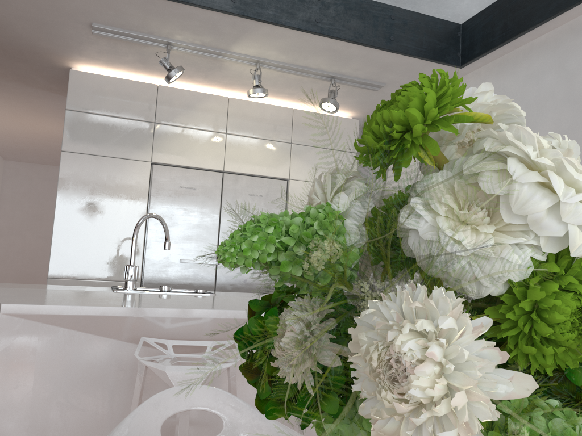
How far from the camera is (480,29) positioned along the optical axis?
3.28m

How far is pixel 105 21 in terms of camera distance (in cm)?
309

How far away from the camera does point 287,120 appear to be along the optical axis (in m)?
4.29

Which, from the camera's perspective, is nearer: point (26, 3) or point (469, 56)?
point (26, 3)

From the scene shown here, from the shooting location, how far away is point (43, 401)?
180cm

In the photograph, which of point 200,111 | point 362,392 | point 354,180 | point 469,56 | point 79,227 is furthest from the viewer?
point 200,111

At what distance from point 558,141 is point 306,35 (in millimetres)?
2957

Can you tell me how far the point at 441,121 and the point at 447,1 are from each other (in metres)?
3.32

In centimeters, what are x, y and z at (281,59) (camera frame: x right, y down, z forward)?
(-7, -110, 350)

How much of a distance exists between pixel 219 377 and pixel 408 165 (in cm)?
197

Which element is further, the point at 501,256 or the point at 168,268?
the point at 168,268

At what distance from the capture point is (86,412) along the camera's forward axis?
1871 millimetres

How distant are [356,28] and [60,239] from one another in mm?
2494

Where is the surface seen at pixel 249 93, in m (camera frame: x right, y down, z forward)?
(-0.28, -0.85, 3.45)

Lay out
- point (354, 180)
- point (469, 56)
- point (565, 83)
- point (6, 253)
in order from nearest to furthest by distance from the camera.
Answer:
1. point (354, 180)
2. point (565, 83)
3. point (469, 56)
4. point (6, 253)

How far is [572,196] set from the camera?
10.5 inches

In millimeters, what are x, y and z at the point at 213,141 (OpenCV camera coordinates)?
(-622, -613, 4044)

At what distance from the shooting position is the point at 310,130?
14.3ft

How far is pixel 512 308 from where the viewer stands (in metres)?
0.30

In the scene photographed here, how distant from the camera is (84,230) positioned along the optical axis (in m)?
3.65

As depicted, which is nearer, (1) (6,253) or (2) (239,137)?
(2) (239,137)

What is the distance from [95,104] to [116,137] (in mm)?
286

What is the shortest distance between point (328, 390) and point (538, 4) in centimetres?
312
